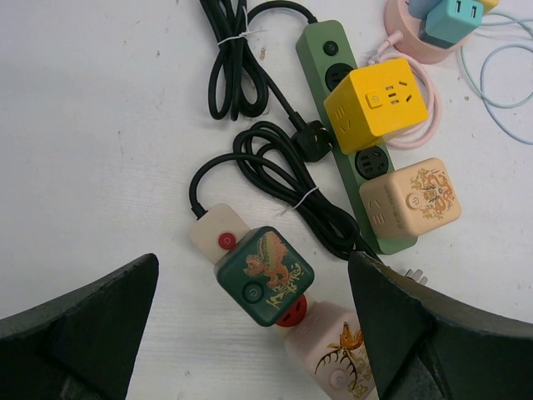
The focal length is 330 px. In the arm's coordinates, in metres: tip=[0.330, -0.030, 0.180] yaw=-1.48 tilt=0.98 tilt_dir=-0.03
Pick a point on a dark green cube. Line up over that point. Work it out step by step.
Dark green cube: at (265, 275)
Spot straight below the gripper: (238, 251)
Offset right in the image ~ 0.019 m
Offset up in the image ~ -0.017 m
Image right, in the arm's axes = (cos(yaw), sin(yaw)) = (cos(-1.48), sin(-1.48)) = (0.091, -0.996)
Image up, in the arm's axes = (-sin(yaw), cos(yaw)) = (0.996, 0.091)
Move = offset right * image right + offset up * image up = 0.019 * (0.091, -0.996) + (-0.017) * (0.996, 0.091) = (-0.015, -0.020) m
Goal = tip + move = (0.330, -0.030) + (-0.015, -0.020) = (0.315, -0.050) m
Distance to move = sqrt((-0.015)**2 + (-0.020)**2) = 0.025 m
Lined up before moving (within 0.02 m)? 0.025 >= 0.02, so no
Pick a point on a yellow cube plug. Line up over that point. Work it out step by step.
Yellow cube plug: at (376, 102)
Spot straight below the gripper: (238, 251)
Offset right in the image ~ 0.110 m
Offset up in the image ~ 0.120 m
Image right, in the arm's axes = (cos(yaw), sin(yaw)) = (cos(-1.48), sin(-1.48)) = (0.091, -0.996)
Image up, in the arm's axes = (-sin(yaw), cos(yaw)) = (0.996, 0.091)
Move = offset right * image right + offset up * image up = 0.110 * (0.091, -0.996) + 0.120 * (0.996, 0.091) = (0.130, -0.099) m
Goal = tip + move = (0.330, -0.030) + (0.130, -0.099) = (0.460, -0.129) m
Distance to move = sqrt(0.130**2 + (-0.099)**2) = 0.163 m
Lined up before moving (within 0.02 m)? 0.163 >= 0.02, so no
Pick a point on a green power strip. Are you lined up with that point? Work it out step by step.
Green power strip: at (322, 46)
Spot straight below the gripper: (238, 251)
Offset right in the image ~ 0.087 m
Offset up in the image ~ 0.206 m
Image right, in the arm's axes = (cos(yaw), sin(yaw)) = (cos(-1.48), sin(-1.48)) = (0.091, -0.996)
Image up, in the arm's axes = (-sin(yaw), cos(yaw)) = (0.996, 0.091)
Move = offset right * image right + offset up * image up = 0.087 * (0.091, -0.996) + 0.206 * (0.996, 0.091) = (0.213, -0.068) m
Goal = tip + move = (0.330, -0.030) + (0.213, -0.068) = (0.543, -0.098) m
Distance to move = sqrt(0.213**2 + (-0.068)**2) = 0.224 m
Lined up (within 0.02 m)? 0.224 >= 0.02, so no
